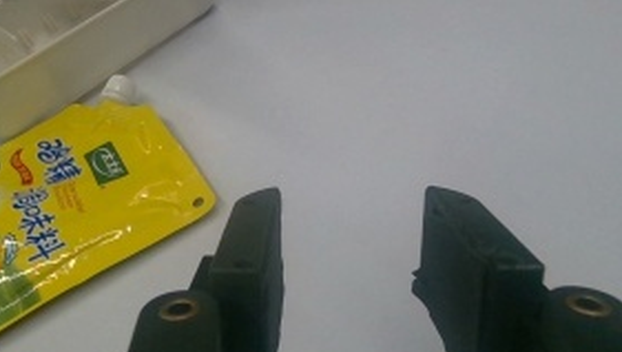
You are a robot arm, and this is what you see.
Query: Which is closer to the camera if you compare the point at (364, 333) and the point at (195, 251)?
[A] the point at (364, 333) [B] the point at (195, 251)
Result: A
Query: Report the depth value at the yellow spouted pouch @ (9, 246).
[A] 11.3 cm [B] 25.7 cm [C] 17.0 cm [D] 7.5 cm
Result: B
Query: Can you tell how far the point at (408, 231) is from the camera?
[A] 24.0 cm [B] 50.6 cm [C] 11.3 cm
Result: A
